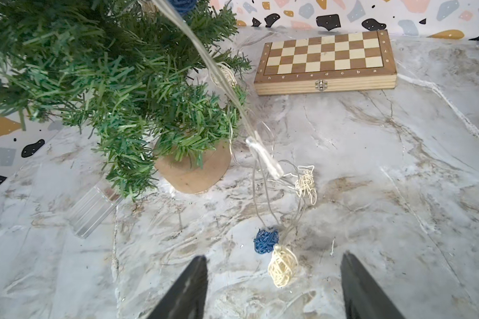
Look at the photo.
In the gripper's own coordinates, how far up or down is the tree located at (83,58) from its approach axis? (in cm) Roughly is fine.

Up 5 centimetres.

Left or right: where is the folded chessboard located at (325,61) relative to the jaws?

Right.

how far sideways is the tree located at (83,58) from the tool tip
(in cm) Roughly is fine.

Left 14 centimetres.

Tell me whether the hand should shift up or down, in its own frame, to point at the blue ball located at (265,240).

Down.

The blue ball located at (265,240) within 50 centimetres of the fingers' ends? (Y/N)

Y.

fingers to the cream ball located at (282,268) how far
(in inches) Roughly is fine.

Approximately 8 inches.

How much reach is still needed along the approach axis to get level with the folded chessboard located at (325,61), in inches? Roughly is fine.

Approximately 15 inches.

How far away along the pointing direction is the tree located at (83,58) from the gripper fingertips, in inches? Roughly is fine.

Approximately 5 inches.

